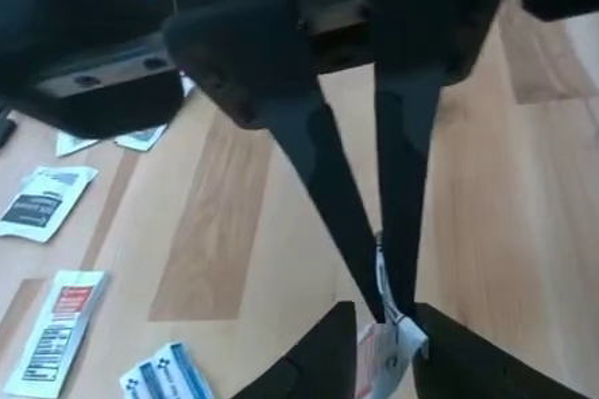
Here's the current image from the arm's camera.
TCP to the small white packet seen at column 39, row 375 along tool axis (centimeters): 7
side offset the small white packet seen at column 39, row 375 (centimeters; positive means right): -15
the small white packet seen at column 39, row 375 above/below tool axis (wrist cam) (centimeters; positive means down): 7
